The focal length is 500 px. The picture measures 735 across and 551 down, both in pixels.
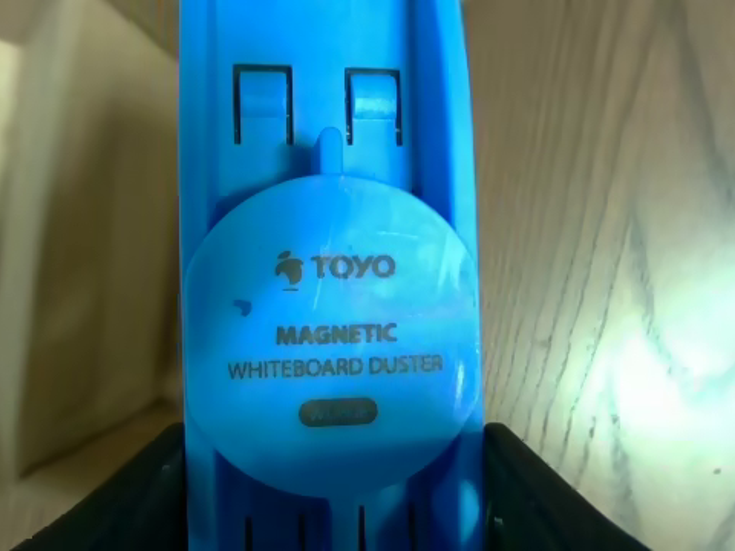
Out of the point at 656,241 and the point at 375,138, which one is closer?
the point at 375,138

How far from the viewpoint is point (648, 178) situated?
247mm

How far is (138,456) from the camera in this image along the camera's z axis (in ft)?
0.244

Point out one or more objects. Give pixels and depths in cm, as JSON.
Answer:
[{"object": "blue plastic whiteboard duster", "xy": [334, 306], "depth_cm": 7.9}]

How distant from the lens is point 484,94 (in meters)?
0.254

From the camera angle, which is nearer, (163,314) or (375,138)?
(375,138)

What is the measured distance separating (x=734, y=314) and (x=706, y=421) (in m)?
0.052

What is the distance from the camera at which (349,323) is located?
0.079m

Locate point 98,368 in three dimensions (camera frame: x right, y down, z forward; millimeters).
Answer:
(-123, 42, 218)

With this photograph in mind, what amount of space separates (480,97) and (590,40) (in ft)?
0.190

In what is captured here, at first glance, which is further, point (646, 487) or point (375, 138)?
point (646, 487)

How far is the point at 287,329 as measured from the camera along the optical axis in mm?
78

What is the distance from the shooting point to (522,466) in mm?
76

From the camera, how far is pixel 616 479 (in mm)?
248

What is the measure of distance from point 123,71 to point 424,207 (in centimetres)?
18.0

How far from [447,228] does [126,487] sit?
0.061 meters

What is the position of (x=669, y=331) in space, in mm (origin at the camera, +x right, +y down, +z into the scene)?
(143, 27, 246)

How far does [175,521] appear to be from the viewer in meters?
0.079
